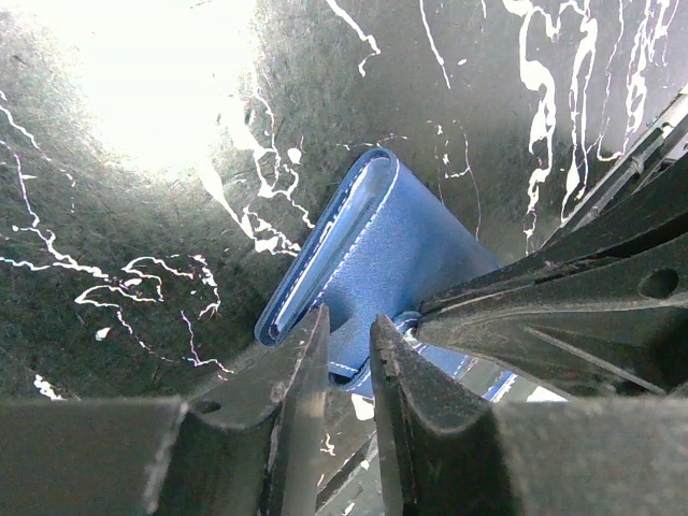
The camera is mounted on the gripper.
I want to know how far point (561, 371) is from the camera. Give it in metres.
0.163 m

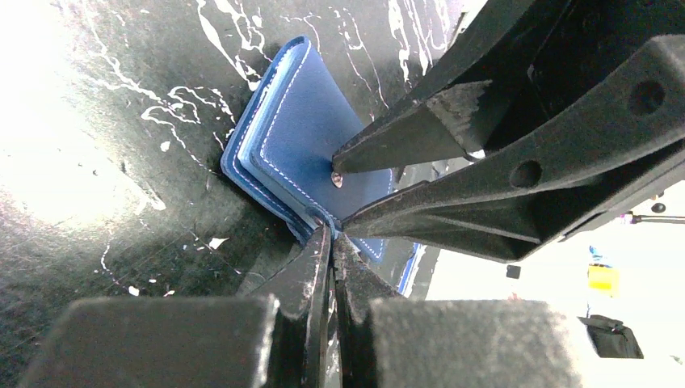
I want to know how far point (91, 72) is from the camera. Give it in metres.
0.103 m

